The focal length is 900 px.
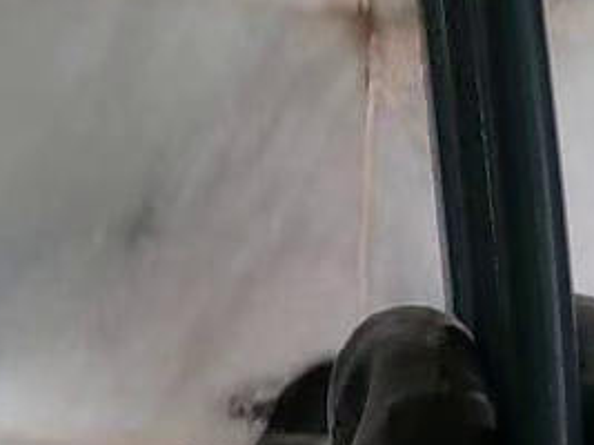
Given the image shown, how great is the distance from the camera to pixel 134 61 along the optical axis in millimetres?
633

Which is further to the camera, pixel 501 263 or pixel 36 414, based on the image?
pixel 36 414

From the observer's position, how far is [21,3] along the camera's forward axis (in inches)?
24.96

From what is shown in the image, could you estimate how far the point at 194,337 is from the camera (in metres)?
0.626

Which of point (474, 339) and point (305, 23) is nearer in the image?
point (474, 339)

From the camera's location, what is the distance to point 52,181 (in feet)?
2.068

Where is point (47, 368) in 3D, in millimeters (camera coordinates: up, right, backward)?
(-102, -171, -627)

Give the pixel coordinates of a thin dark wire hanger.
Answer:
(501,114)

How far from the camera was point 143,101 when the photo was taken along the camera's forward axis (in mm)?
632

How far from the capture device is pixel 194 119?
631mm

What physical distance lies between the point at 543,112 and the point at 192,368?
573 mm

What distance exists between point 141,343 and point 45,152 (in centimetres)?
14.6

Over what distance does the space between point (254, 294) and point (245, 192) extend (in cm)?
7.1

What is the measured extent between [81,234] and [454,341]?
57.5 cm

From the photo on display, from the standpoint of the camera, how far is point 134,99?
0.632 m

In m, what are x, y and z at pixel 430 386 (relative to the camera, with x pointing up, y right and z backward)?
(-0.013, 0.011, -0.071)

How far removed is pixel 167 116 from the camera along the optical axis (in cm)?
63.1

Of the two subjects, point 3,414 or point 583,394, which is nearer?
point 583,394
